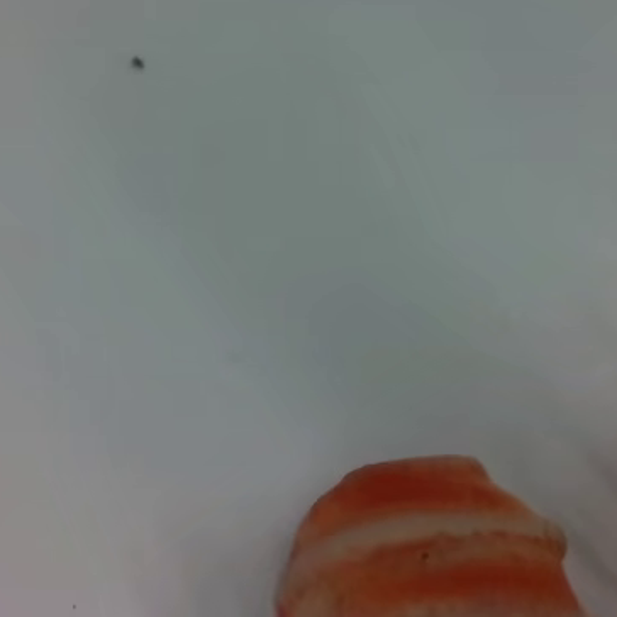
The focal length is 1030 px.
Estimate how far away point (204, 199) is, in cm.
30.8
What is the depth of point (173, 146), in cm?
32.0
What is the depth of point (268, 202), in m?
0.309
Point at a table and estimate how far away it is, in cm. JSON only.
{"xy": [33, 143], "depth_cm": 31.5}
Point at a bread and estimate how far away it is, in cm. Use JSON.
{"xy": [431, 541], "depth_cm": 20.5}
